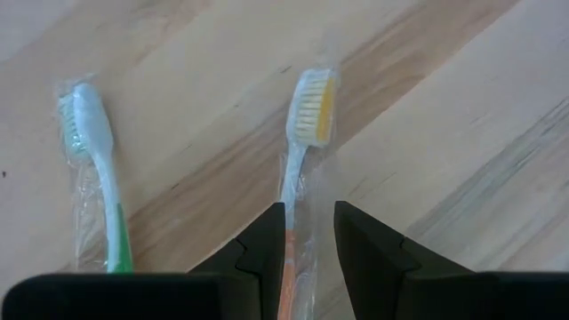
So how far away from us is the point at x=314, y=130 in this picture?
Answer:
116 mm.
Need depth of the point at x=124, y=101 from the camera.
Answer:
131 mm.
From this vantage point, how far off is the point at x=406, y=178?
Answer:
121 mm.
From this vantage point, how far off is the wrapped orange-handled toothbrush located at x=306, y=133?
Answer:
118 mm.
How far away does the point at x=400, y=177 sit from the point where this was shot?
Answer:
121 mm.
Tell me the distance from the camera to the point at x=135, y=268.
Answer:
125 mm.
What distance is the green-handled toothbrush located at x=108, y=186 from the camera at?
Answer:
125 mm.
